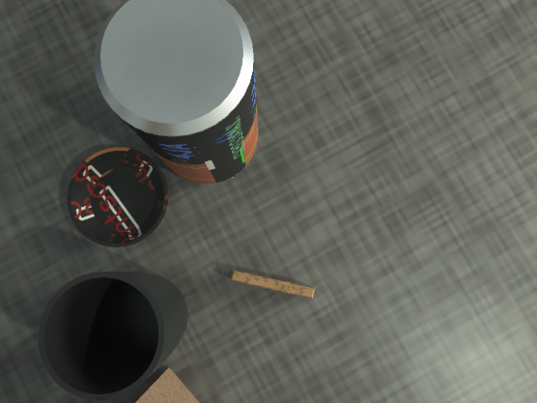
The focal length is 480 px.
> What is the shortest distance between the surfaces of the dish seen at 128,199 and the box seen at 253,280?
0.053 metres.
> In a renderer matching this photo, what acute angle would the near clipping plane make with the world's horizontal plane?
8 deg.
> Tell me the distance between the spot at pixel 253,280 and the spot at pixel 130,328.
0.083 metres.
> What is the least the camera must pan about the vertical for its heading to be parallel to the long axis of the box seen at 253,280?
80 deg.
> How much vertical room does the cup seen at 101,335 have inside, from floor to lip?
0.079 metres.
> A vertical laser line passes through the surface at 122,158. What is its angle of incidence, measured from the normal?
55 deg.
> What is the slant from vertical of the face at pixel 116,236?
37 deg.
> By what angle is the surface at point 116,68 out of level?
0 deg.
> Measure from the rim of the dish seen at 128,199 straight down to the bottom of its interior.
0.012 metres.
